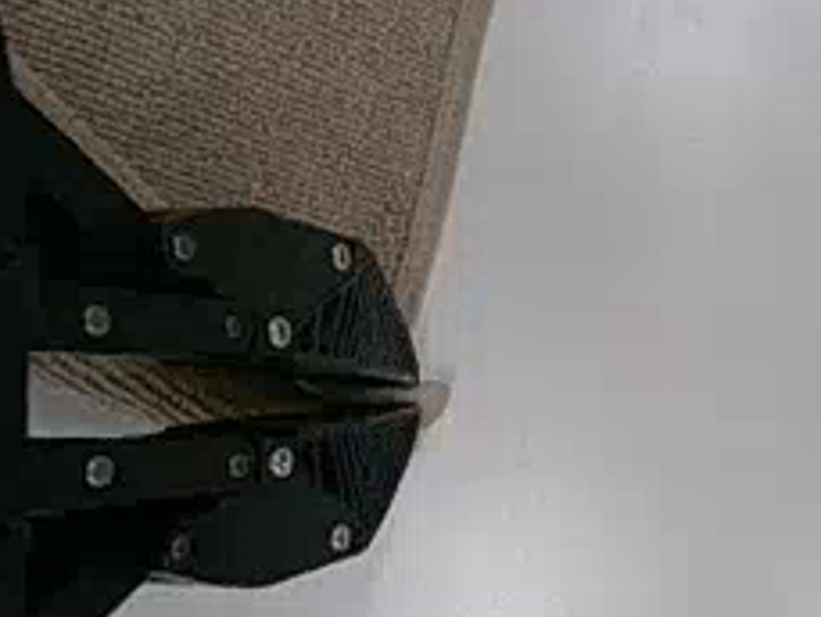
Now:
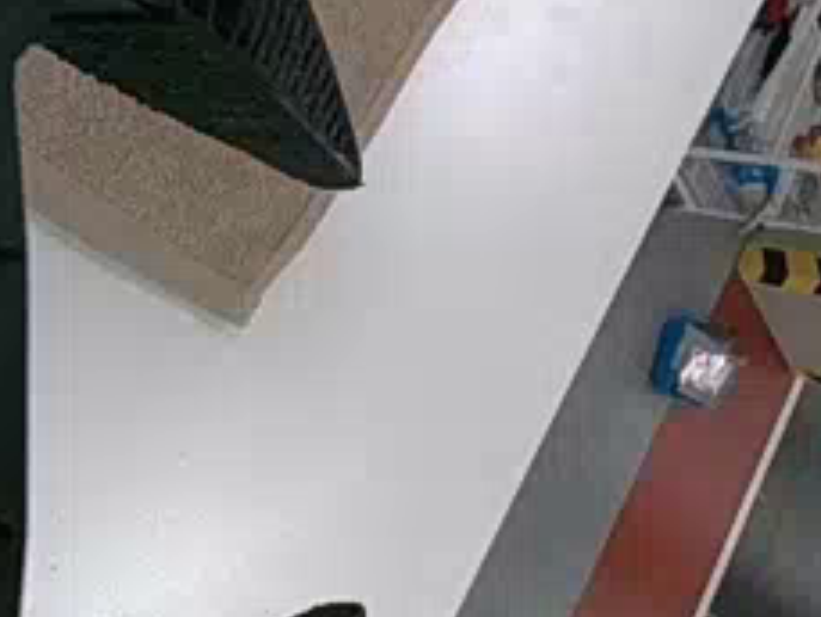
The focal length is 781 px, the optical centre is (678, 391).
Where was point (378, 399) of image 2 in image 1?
out of view
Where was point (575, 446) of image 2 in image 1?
out of view
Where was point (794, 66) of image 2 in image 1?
out of view
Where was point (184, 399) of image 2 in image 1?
out of view
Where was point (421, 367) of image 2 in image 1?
out of view
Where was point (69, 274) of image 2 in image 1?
out of view
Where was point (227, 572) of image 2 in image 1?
out of view
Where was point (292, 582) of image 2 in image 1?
out of view
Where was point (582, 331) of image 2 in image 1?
out of view
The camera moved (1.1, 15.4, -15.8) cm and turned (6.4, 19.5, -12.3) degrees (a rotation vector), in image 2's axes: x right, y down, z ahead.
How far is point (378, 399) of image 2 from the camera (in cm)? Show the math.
In image 1: out of view, so can't triangulate
Depth by eye ~ 41.4 cm
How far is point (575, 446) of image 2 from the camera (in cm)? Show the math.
In image 1: out of view, so can't triangulate
Depth by eye ~ 196.9 cm
